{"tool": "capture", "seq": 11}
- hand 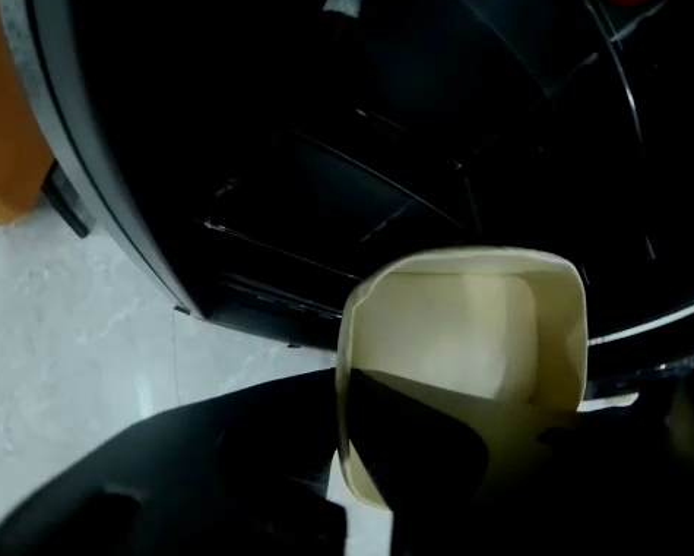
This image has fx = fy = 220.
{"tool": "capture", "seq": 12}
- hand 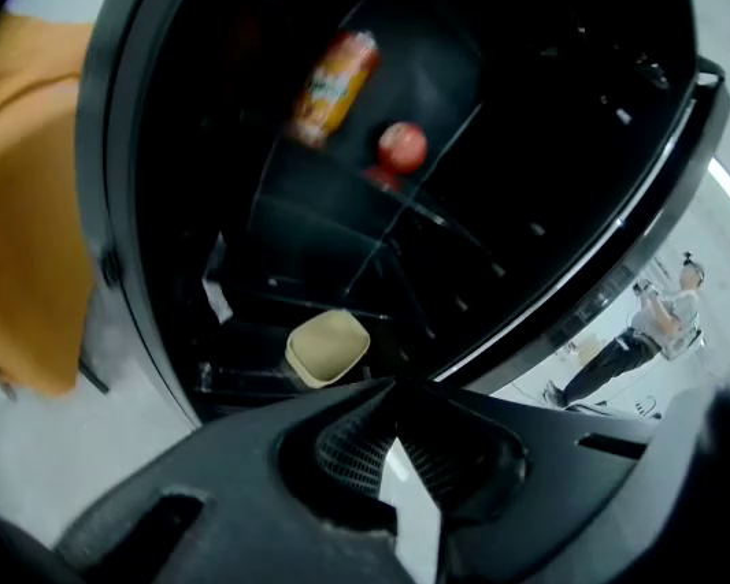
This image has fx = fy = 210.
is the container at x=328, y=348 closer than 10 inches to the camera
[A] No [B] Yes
A
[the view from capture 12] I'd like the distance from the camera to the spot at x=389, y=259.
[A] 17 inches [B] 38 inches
A
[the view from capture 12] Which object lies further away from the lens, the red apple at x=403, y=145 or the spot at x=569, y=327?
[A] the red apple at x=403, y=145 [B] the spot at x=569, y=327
A
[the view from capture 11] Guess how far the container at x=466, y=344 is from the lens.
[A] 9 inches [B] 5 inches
B
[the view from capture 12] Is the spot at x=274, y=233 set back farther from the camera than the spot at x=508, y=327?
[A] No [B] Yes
B
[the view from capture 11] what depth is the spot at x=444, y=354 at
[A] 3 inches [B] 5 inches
B
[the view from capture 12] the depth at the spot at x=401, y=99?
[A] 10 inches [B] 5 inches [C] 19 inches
A
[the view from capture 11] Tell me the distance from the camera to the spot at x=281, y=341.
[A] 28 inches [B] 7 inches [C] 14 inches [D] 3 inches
C
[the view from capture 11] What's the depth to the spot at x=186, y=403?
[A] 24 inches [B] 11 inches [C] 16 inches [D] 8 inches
B
